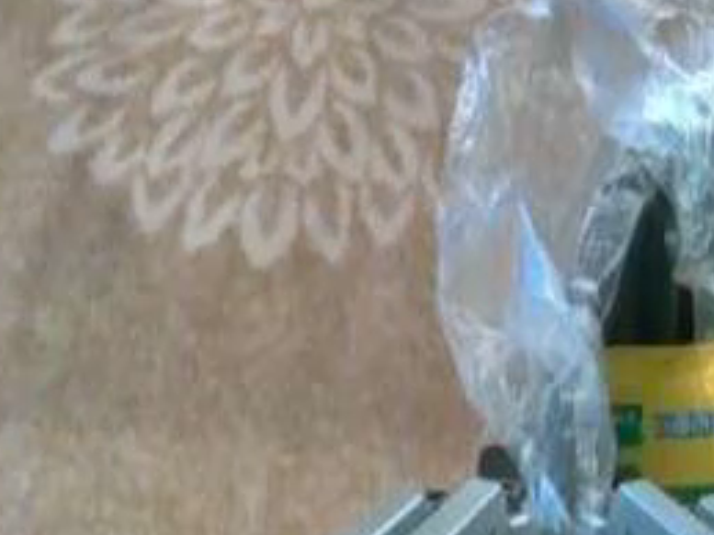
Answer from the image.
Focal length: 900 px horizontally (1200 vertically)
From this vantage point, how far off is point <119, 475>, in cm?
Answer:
Roughly 53.7cm from the viewpoint.
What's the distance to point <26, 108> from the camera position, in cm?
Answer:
Looks like 69.4cm.
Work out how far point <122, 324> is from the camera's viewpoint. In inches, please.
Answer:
23.2in from the camera.
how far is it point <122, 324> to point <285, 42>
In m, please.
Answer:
Roughly 0.219m in a straight line.
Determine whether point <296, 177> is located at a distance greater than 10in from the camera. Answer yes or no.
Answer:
Yes.
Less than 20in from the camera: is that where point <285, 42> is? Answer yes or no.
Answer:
No.
